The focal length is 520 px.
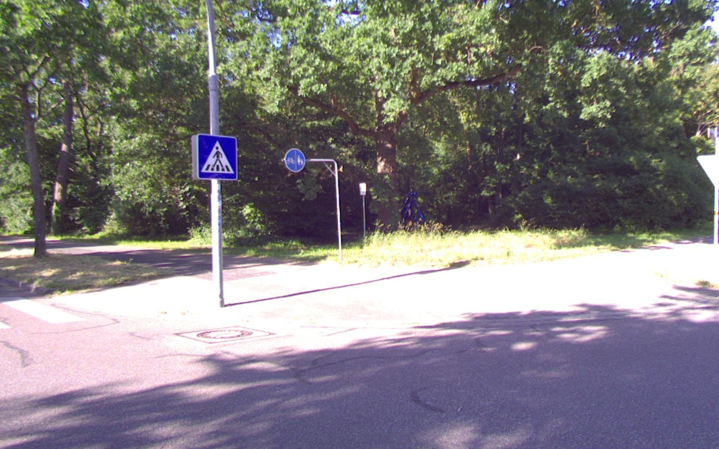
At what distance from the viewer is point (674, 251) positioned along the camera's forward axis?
17340 mm

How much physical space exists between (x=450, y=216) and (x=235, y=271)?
3066 cm

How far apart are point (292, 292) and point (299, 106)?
14473 mm

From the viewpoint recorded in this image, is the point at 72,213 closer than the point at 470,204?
Yes

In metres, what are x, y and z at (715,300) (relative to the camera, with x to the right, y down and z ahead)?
(6.35, 1.31, 9.25)

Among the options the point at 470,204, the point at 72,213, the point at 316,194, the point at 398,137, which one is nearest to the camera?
the point at 316,194

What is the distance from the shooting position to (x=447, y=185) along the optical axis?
42.4 meters

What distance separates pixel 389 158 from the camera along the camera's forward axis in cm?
2357

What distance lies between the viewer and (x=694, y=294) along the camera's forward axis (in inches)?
383

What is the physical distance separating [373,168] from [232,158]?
1683 cm

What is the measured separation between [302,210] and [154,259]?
6840 millimetres

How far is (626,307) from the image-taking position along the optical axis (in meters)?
8.68

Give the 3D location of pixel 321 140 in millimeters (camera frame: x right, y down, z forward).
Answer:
(-1609, -3513, 22483)

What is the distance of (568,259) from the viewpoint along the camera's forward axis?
15.0 m

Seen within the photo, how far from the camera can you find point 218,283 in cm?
1210

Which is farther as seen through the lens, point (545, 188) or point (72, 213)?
point (72, 213)

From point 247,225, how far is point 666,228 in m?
21.1

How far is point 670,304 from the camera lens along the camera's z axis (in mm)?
8804

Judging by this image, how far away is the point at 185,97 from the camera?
18164mm

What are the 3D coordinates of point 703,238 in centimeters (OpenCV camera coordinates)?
(1584, 60, 2379)

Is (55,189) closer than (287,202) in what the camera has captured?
No

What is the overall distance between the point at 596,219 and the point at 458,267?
15954mm

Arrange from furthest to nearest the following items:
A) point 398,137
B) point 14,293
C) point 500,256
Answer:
point 398,137 → point 500,256 → point 14,293
